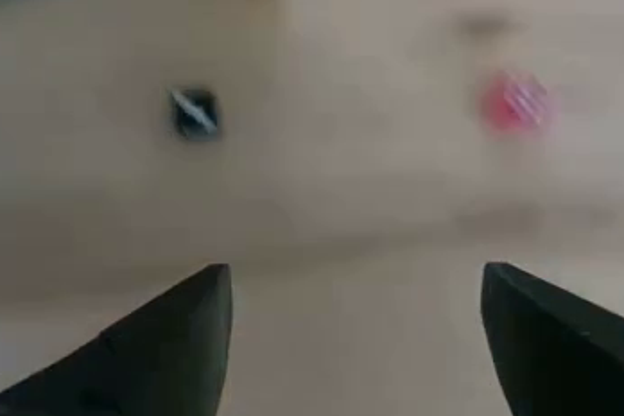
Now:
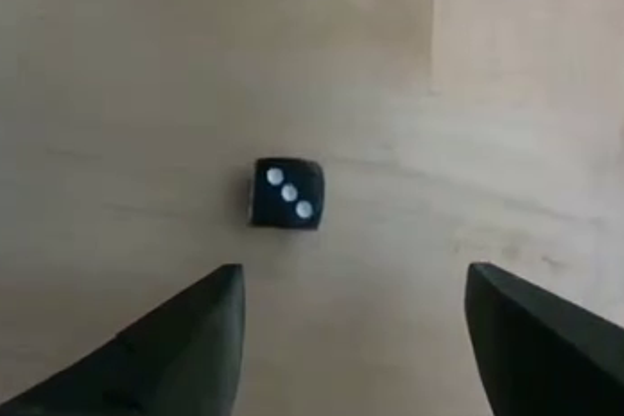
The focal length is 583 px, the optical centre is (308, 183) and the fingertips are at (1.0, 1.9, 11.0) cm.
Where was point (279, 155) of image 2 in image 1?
[188, 87]
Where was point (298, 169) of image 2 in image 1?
[203, 96]
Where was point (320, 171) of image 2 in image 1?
[216, 95]
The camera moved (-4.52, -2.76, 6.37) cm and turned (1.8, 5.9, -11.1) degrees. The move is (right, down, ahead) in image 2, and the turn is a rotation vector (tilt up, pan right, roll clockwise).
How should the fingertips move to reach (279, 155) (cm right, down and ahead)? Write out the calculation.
Match in image 1: (188, 87)
Lens distortion: small
Without the rotation = (188, 87) rotated by (-1.8, -5.9, 11.1) degrees = (145, 76)
Shift in x = 145 - 279 = -134 px
Pixels from centre = 145 - 308 = -163 px
Depth = (focal length * move right - pixels from centre * move ahead) / shift = (583 * (-4.52) - (-163) * 6.37) / (-134) = (-2635.16 - (-1038.31)) / (-134) = -1596.85 / (-134) = 11.9 cm
Right of the camera = (x - centre x) * depth / focal length = (279 - 308) * 11.9 / 583 = -0.6 cm
Down from the camera = (y - centre y) * depth / focal length = (155 - 183) * 11.9 / 583 = -0.6 cm
Offset = (right, down, depth) - fingertips = (-0.6, -0.6, 11.9) - (1.0, 1.9, 11.0) = (-1.6, -2.5, 0.9) cm
Would closing now pinch that exact spot? no
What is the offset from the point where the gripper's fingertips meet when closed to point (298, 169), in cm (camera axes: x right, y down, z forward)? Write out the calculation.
Match in image 1: (203, 96)
Lens distortion: small
Without the rotation = (203, 96) rotated by (-1.8, -5.9, 11.1) degrees = (158, 88)
Shift in x = 158 - 298 = -140 px
Pixels from centre = 158 - 308 = -150 px
Depth = (focal length * move right - pixels from centre * move ahead) / shift = (583 * (-4.52) - (-150) * 6.37) / (-140) = (-2635.16 - (-955.5)) / (-140) = -1679.66 / (-140) = 12.0 cm
Right of the camera = (x - centre x) * depth / focal length = (298 - 308) * 12.0 / 583 = -0.2 cm
Down from the camera = (y - centre y) * depth / focal length = (169 - 183) * 12.0 / 583 = -0.3 cm
Offset = (right, down, depth) - fingertips = (-0.2, -0.3, 12.0) - (1.0, 1.9, 11.0) = (-1.2, -2.2, 1.0) cm
Would closing now pinch that exact spot? no
